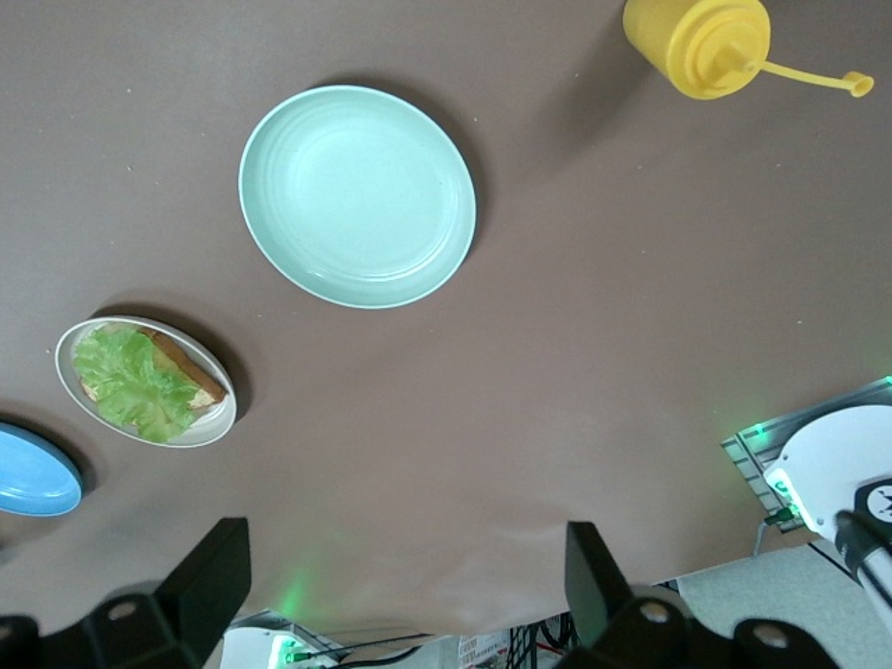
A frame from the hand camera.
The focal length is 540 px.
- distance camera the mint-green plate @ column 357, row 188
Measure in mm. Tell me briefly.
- Roughly 462 mm.
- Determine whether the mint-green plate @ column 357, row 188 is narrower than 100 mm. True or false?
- False.
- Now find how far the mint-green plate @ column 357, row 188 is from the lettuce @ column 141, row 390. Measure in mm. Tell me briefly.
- Around 356 mm.
